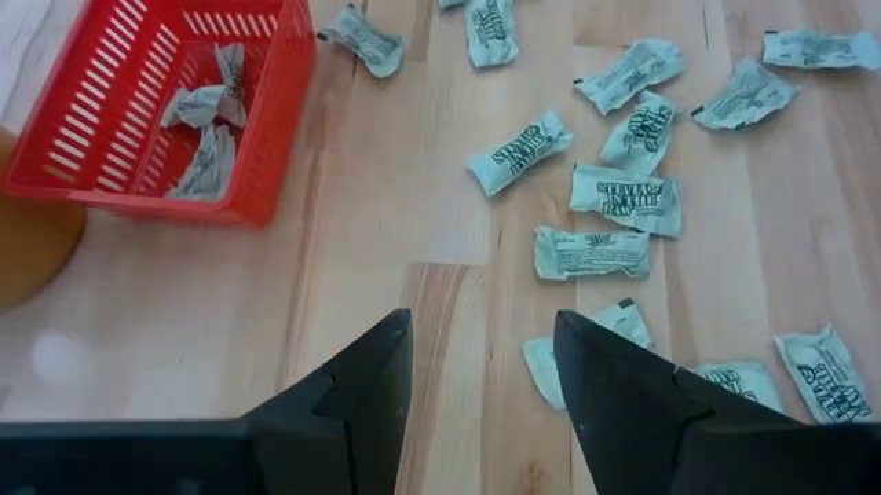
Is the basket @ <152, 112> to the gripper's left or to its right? left
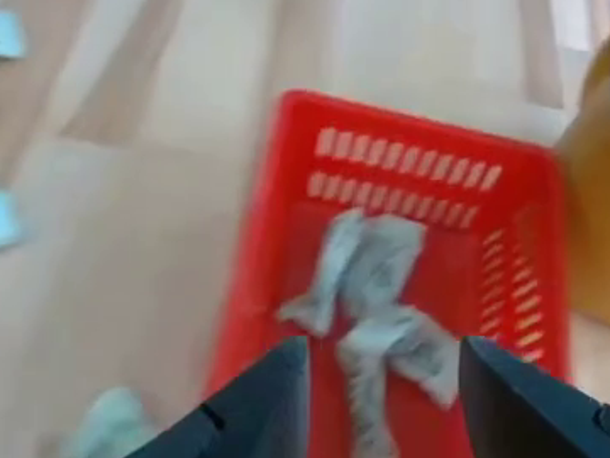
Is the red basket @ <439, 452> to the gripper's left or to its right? right
